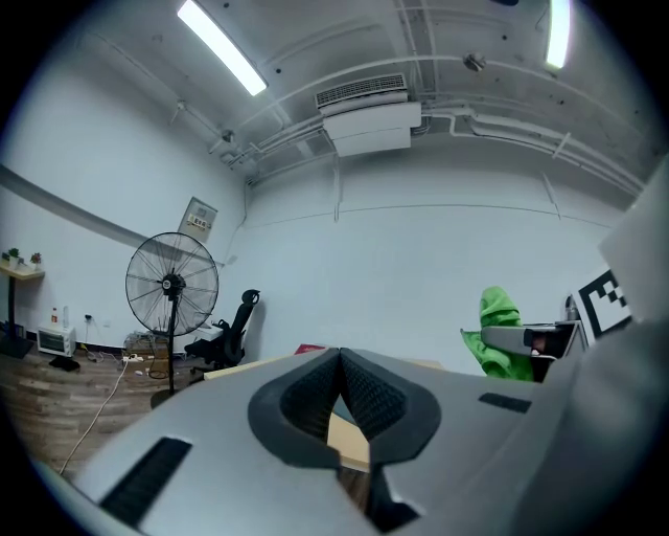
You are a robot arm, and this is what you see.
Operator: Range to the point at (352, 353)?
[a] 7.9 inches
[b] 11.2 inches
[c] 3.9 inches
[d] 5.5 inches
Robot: c
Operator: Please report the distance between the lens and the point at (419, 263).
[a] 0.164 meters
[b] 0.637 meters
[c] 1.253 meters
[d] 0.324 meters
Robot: c
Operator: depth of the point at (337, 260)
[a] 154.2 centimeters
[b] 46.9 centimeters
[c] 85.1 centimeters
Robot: a
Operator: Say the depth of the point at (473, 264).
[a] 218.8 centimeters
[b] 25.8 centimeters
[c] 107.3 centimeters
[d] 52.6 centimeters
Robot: c
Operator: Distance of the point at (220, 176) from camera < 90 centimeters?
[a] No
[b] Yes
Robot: a
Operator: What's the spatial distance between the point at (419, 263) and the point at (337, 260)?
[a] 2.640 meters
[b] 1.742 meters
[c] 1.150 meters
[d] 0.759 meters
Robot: d
